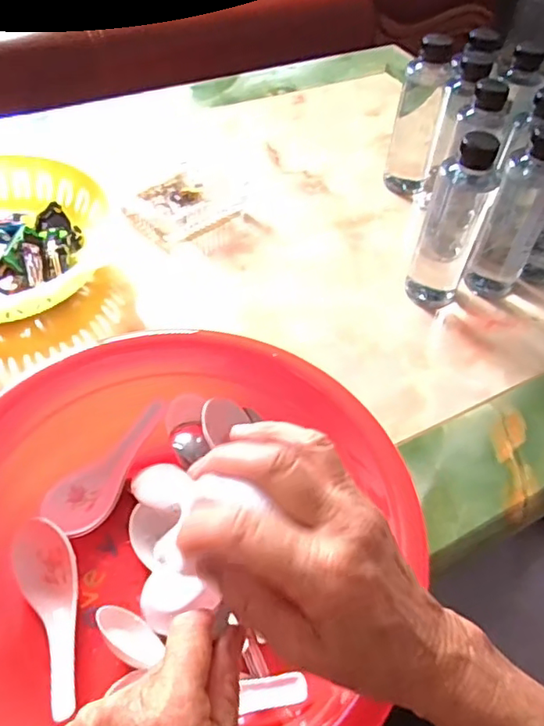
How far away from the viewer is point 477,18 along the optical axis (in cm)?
136.4

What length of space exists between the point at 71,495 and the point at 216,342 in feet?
0.53

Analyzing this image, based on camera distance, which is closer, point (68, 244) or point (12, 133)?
point (68, 244)

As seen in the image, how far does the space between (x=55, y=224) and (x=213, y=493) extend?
0.48 metres

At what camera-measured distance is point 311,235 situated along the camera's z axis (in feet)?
2.22

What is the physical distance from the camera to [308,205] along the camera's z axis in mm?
714

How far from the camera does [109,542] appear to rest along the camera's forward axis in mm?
432

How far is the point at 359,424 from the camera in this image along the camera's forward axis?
40.6cm

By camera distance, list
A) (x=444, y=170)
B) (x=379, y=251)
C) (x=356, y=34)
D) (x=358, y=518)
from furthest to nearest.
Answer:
(x=356, y=34)
(x=379, y=251)
(x=444, y=170)
(x=358, y=518)

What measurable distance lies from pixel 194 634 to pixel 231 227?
1.699ft

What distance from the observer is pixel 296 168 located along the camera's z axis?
0.78 meters

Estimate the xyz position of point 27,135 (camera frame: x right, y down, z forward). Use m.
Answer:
(-0.322, -0.299, 0.768)

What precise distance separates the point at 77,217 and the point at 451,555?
504mm

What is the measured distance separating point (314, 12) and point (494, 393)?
46.85 inches

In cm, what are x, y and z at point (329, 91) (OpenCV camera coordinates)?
(9.0, -42.7, 91.6)

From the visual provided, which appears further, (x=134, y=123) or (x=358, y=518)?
(x=134, y=123)

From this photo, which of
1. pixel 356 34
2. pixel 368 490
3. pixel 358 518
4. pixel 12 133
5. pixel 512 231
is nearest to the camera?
pixel 358 518

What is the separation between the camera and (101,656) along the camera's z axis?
0.38 m

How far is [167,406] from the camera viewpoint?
456mm

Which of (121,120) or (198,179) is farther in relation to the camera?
(121,120)

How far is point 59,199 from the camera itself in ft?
2.15

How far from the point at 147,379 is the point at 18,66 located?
102.7 centimetres

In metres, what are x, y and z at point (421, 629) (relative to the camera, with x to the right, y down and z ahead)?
(0.062, 0.110, 0.240)
